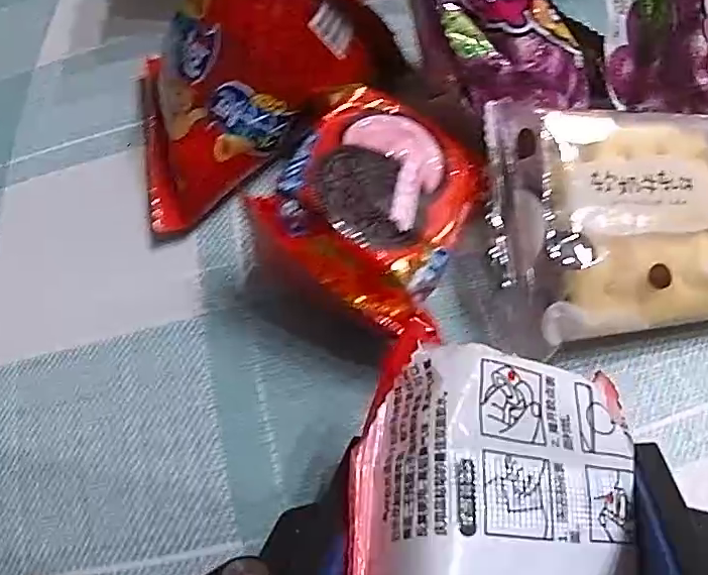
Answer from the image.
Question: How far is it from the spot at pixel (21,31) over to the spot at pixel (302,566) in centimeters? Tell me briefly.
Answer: Approximately 30.4 cm.

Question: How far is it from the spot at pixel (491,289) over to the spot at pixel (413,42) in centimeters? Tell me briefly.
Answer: Approximately 12.2 cm.

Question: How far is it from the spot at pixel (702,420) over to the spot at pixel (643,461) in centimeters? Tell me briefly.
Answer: Approximately 6.3 cm.

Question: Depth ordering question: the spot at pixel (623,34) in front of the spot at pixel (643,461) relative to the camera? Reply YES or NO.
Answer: NO

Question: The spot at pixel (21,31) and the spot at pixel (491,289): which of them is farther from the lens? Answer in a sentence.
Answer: The spot at pixel (21,31) sits farther back.

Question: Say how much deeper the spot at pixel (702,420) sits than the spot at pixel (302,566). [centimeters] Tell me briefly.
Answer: Around 6.4 cm, I think.

